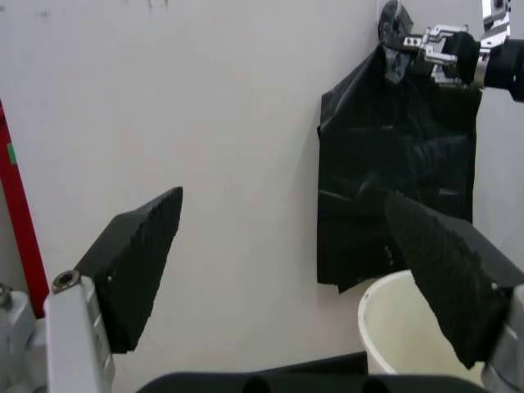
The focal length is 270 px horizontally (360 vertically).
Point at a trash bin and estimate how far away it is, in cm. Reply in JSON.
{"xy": [404, 341], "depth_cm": 46.7}
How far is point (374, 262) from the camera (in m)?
0.56
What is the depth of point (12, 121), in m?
0.51
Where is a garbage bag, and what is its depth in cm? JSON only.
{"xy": [403, 137], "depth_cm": 52.4}
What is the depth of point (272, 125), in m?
0.54
